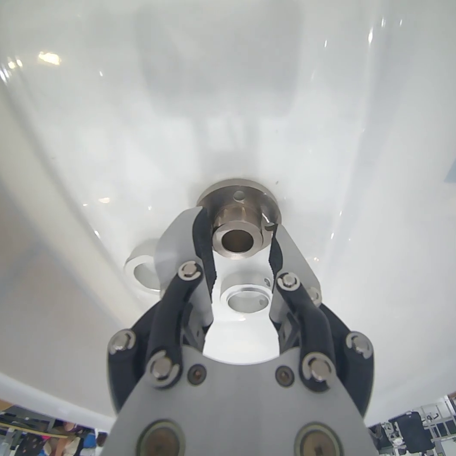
Input: How wide is the metal flanged hub at (242, 211) where the fingers would close on it in inches? Just the number.
Output: 1.6
Input: Say the depth of the metal flanged hub at (242, 211). Answer in inches. Just the number.
Output: 4.6
